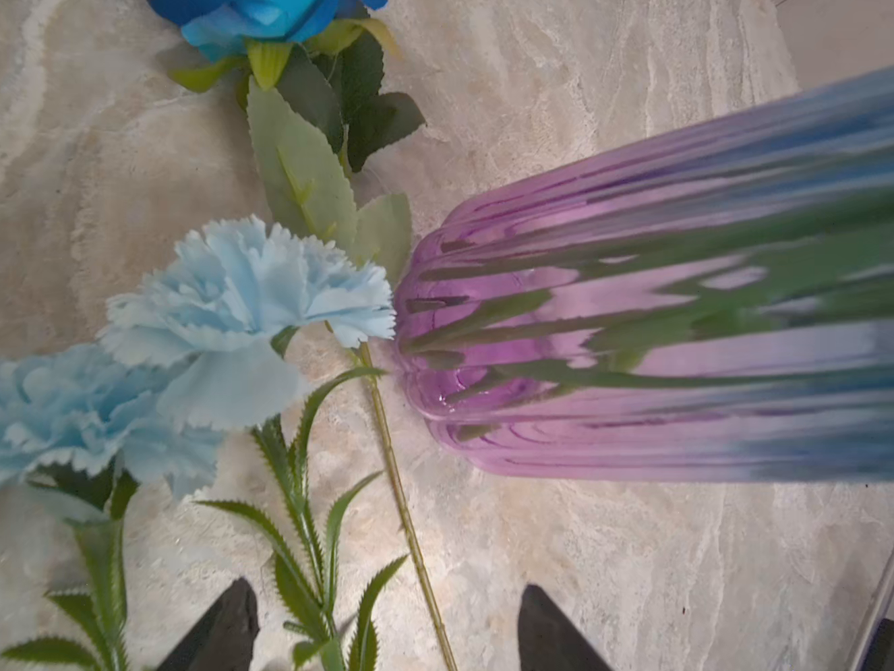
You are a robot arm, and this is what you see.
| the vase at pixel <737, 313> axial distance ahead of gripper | 20mm |
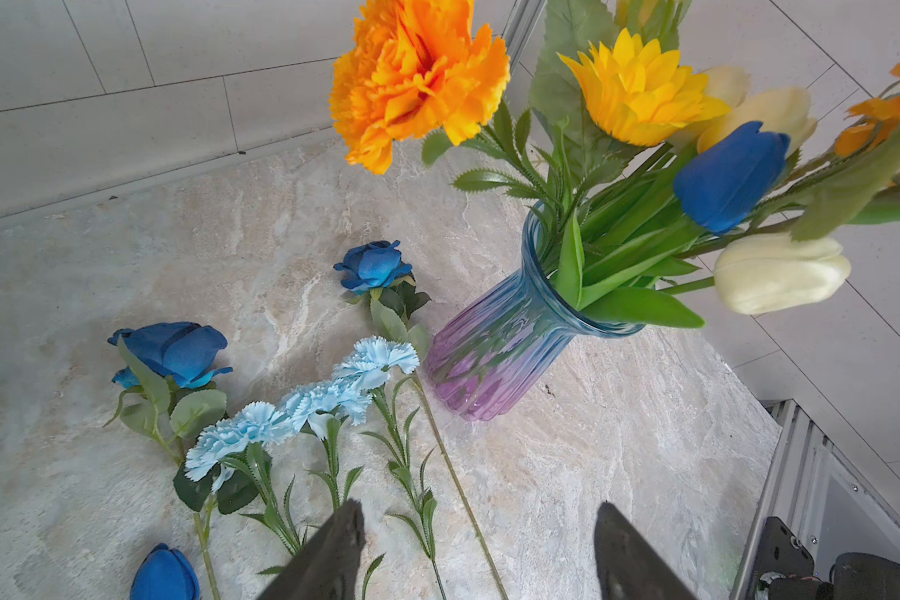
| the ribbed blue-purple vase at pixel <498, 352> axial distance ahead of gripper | 187mm |
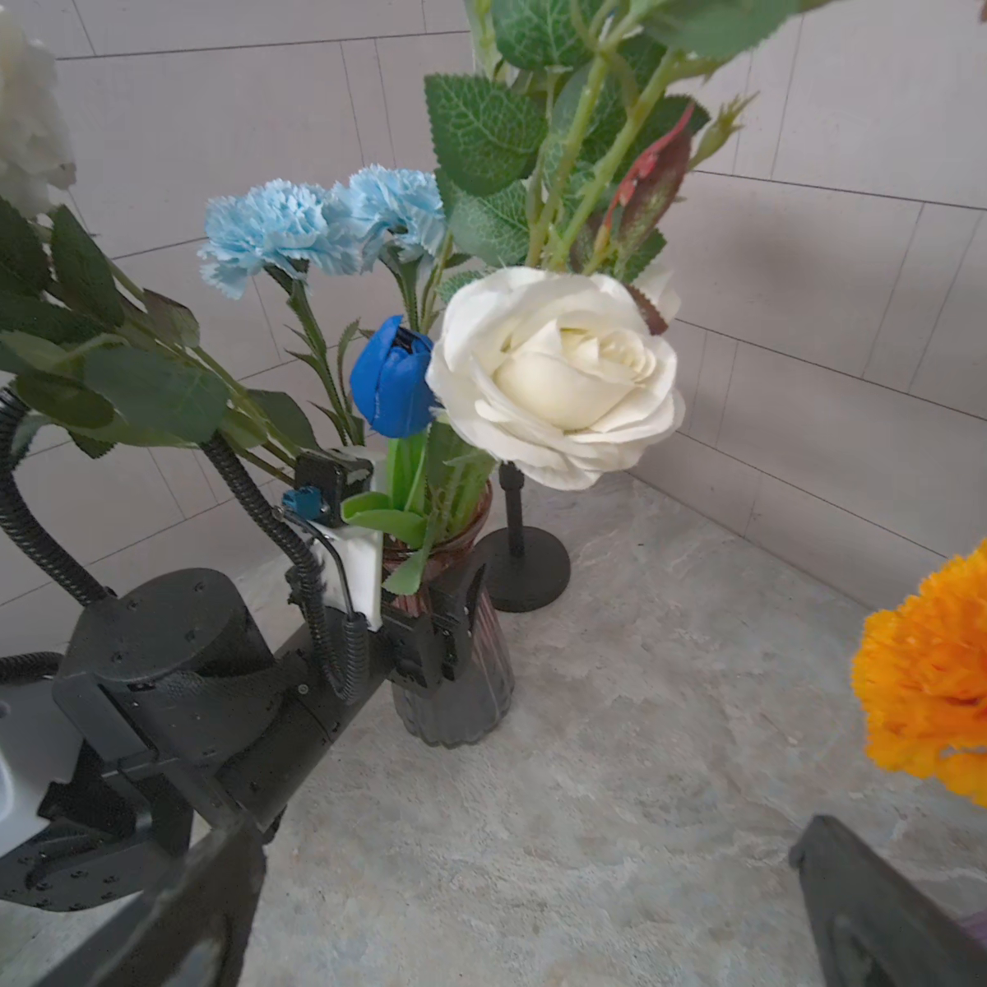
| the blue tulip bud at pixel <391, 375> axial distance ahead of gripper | 140mm |
